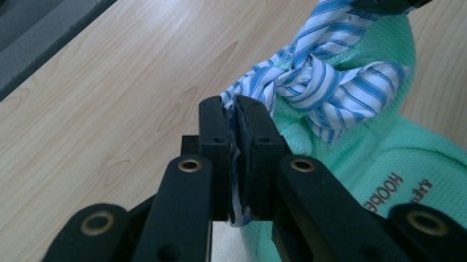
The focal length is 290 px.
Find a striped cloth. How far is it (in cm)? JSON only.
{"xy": [339, 98], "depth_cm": 12.1}
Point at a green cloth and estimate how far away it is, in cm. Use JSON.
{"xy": [396, 163], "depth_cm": 21.5}
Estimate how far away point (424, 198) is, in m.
0.20
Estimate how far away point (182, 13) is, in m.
0.35
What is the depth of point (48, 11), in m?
1.25
